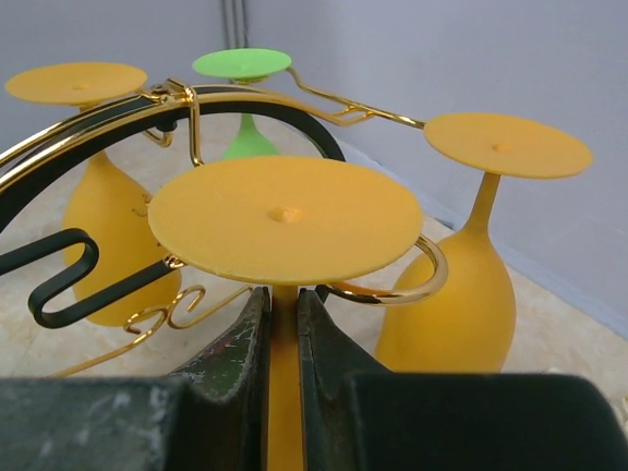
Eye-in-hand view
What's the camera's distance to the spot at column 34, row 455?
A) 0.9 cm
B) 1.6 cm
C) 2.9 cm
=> C) 2.9 cm
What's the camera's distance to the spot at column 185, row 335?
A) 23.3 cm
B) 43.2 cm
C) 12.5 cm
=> B) 43.2 cm
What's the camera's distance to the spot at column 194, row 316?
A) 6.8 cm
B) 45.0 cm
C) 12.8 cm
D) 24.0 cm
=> B) 45.0 cm
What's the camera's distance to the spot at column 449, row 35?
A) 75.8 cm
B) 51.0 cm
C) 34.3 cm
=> B) 51.0 cm
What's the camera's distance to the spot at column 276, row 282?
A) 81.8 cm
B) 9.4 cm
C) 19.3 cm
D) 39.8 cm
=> B) 9.4 cm
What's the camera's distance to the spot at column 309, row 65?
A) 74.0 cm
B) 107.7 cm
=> A) 74.0 cm
